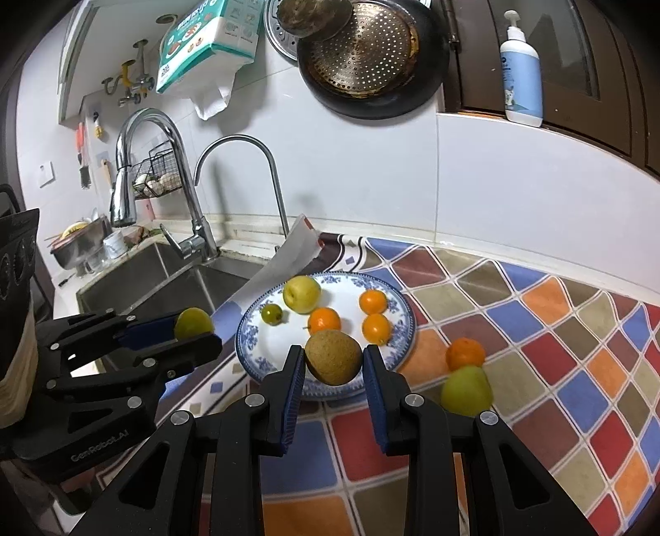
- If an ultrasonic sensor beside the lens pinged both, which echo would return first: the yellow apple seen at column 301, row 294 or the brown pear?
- the brown pear
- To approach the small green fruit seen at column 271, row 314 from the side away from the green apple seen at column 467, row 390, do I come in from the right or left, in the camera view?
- left
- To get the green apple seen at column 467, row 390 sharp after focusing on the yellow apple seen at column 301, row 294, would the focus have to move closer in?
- yes
